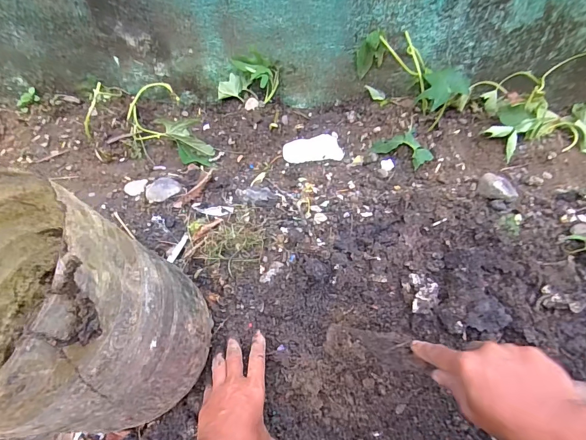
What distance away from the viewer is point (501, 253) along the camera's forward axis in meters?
0.542

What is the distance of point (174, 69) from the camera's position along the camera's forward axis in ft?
2.407

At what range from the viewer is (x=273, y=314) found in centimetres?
49.7

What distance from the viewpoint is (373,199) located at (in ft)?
2.003

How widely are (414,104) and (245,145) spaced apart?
1.100 ft

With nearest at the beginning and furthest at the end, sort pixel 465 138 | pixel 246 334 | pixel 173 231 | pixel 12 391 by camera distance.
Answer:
pixel 12 391, pixel 246 334, pixel 173 231, pixel 465 138

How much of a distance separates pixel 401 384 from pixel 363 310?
0.349 ft

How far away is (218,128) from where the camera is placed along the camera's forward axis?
0.762m

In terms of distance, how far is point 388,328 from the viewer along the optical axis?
20.37 inches

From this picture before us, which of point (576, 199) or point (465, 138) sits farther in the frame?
point (465, 138)

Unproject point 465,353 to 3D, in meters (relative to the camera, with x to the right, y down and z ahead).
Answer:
(0.154, 0.119, 0.327)

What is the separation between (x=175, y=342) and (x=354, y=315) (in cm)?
26.2

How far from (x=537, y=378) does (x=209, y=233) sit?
0.436 meters

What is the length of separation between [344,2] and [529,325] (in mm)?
571

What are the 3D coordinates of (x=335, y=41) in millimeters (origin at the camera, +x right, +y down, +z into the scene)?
(78, -330, 676)

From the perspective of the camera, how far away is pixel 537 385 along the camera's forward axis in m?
0.298

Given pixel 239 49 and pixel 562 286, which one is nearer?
pixel 562 286

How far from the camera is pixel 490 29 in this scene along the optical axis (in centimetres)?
64.4

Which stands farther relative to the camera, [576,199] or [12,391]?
[576,199]

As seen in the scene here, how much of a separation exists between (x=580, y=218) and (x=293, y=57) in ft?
1.874

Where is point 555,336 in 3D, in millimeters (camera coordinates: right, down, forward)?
(343, 152, 479)

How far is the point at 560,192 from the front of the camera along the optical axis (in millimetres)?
650

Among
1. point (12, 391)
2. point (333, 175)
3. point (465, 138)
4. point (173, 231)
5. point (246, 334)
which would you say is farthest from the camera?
point (465, 138)
